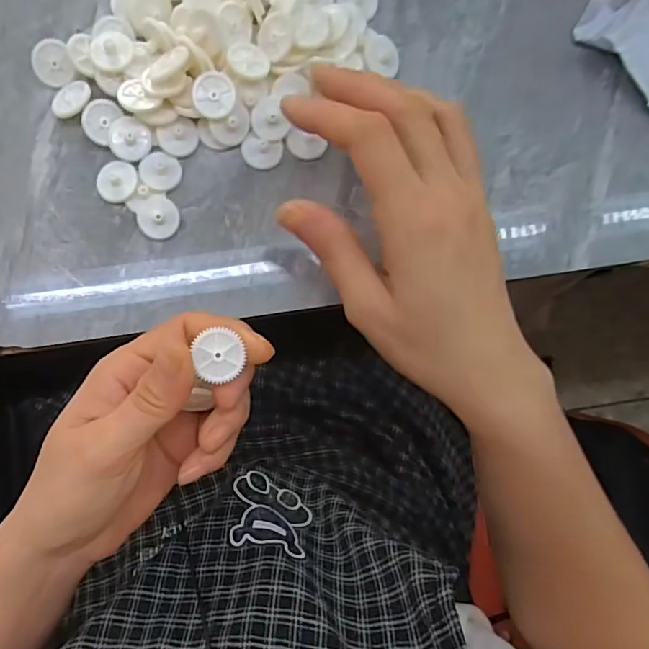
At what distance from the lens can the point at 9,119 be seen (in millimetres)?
259

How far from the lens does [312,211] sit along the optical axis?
0.233m

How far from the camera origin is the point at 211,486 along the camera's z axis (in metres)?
0.296

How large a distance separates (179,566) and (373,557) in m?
0.093

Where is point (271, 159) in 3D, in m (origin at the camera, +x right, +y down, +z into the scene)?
(-0.030, -0.086, 0.280)

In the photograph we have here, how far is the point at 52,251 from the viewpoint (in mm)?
257

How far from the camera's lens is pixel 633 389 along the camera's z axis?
3.914 feet

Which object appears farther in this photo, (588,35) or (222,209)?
(588,35)

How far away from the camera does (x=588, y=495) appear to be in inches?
11.03

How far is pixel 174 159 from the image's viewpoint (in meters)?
0.271

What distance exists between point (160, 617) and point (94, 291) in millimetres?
162

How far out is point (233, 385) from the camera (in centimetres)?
21.1

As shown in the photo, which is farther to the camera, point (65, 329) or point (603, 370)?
point (603, 370)

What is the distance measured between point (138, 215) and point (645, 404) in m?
1.225

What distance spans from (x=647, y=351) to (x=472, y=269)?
1133 millimetres

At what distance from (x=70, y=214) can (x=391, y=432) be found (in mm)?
276

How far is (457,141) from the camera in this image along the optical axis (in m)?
0.241

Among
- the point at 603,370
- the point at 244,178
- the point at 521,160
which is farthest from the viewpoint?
the point at 603,370

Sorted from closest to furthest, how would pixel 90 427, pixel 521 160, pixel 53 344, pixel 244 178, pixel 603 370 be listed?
pixel 90 427 → pixel 53 344 → pixel 244 178 → pixel 521 160 → pixel 603 370

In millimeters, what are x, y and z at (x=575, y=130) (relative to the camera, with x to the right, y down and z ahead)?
(132, -104, 317)

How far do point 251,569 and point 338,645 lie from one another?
5.1 centimetres

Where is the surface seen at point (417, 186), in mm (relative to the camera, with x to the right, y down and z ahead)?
(34, -54, 220)

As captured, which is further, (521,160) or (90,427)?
(521,160)
